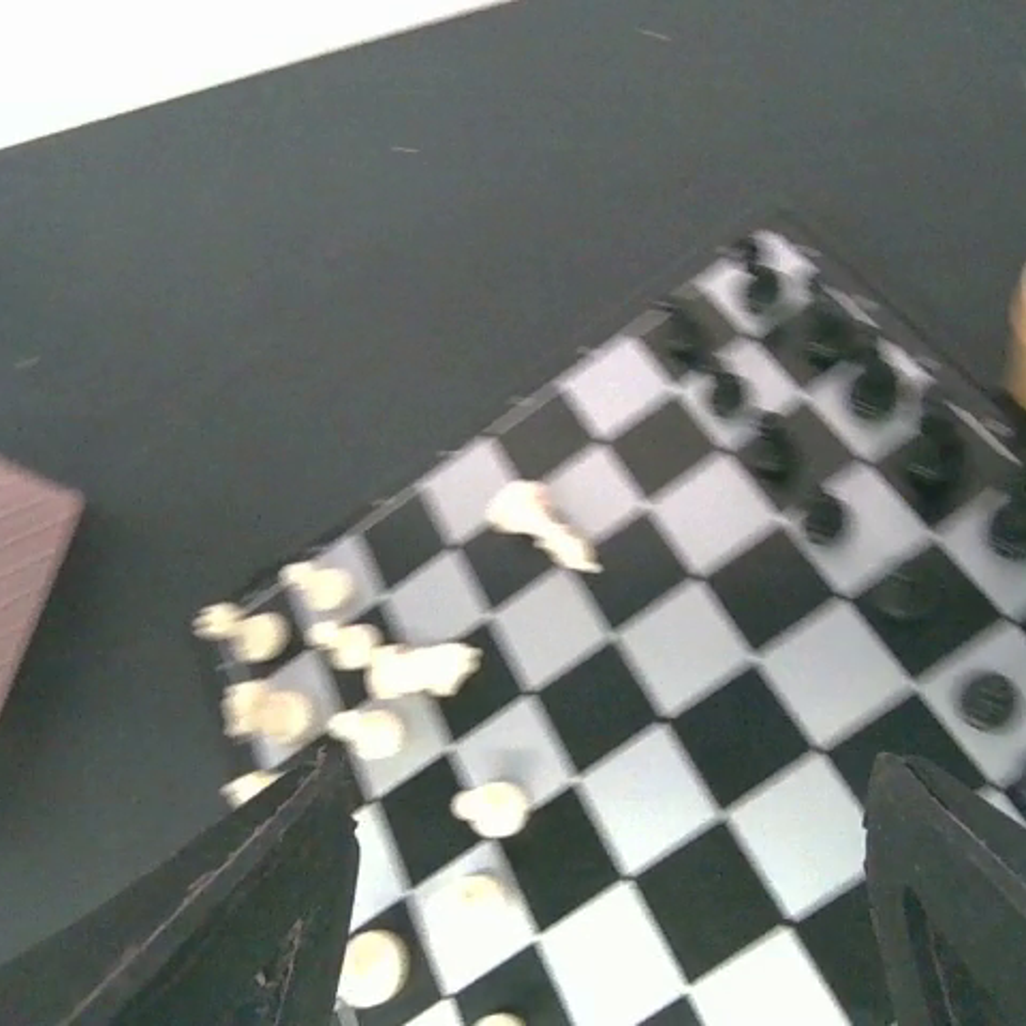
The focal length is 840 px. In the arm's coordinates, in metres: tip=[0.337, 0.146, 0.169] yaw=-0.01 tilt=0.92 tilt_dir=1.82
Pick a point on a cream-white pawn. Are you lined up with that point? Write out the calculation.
Cream-white pawn: pixel (496, 806)
Where the gripper would land if it went straight down: (783, 859)
Gap right in the picture ~ -0.082 m
Gap up in the picture ~ 0.014 m
Picture right, in the arm's axes = (cos(yaw), sin(yaw)) = (cos(-0.01), sin(-0.01)) = (1.000, -0.010)
Picture up, in the arm's axes = (-sin(yaw), cos(yaw)) = (0.010, 1.000)
Move = gap right * picture right + gap up * picture up = -0.082 * (1.000, -0.010) + 0.014 * (0.010, 1.000) = (-0.082, 0.015) m
Goal = tip + move = (0.337, 0.146) + (-0.082, 0.015) = (0.255, 0.161) m
Length of the move = sqrt((-0.082)**2 + 0.015**2) = 0.083 m
Lined up (within 0.02 m)? 0.083 >= 0.02, so no
